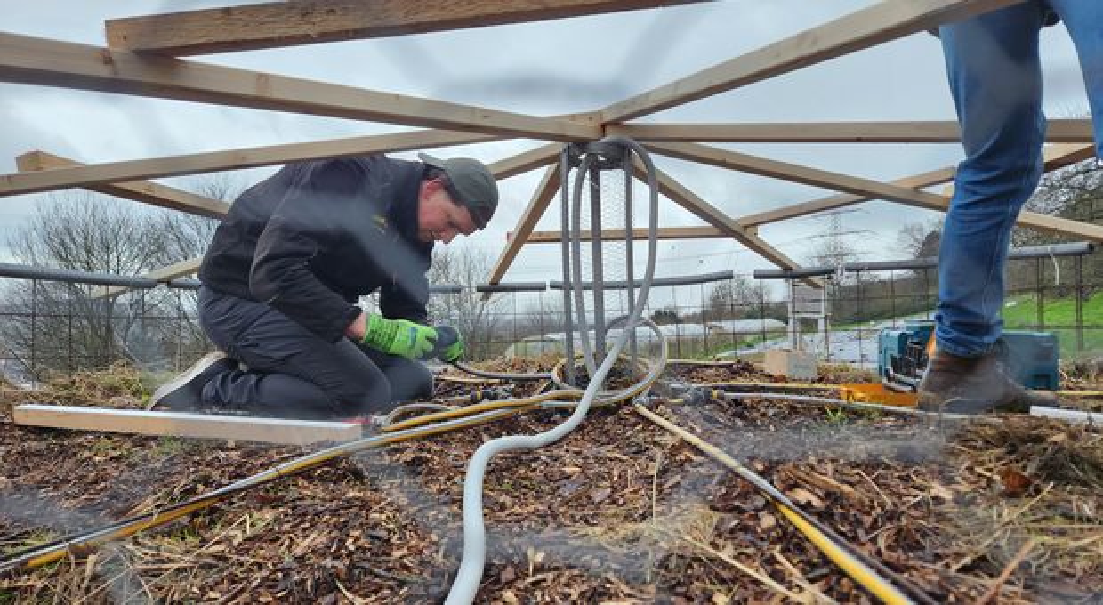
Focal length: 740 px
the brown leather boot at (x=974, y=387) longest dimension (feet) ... 1.1
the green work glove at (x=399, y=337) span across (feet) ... 0.4
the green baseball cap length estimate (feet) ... 0.9
